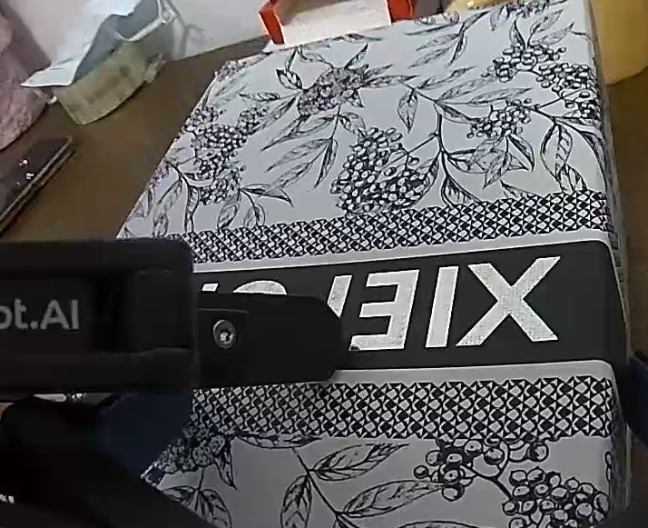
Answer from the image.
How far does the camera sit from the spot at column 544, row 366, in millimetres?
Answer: 120
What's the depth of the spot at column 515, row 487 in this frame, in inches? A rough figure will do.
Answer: 4
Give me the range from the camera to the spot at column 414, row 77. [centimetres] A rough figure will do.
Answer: 19
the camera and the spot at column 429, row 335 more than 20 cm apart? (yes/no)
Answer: no
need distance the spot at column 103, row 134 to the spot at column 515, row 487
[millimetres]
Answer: 578
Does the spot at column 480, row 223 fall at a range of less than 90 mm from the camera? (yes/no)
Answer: no
